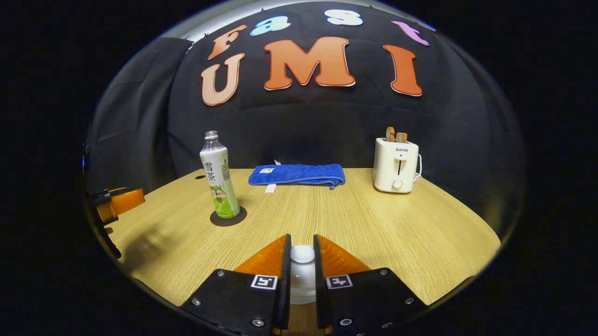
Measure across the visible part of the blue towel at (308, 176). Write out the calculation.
True span ~ 34.7 cm
Opposite edges: (249, 177), (344, 176)
Span in pixels = sqrt((344 - 249)**2 + (177 - 176)**2) = 95 px
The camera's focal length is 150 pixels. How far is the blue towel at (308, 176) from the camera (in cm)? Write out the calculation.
Distance = focal length * true span / span in pixels = 150 * 34.7 / 95 = 54.8 cm
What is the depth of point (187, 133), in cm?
64.6
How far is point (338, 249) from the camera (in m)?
0.112
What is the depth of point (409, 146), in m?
0.329
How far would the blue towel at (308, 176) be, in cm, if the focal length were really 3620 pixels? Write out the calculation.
Distance = focal length * true span / span in pixels = 3620 * 34.7 / 95 = 1322.3 cm
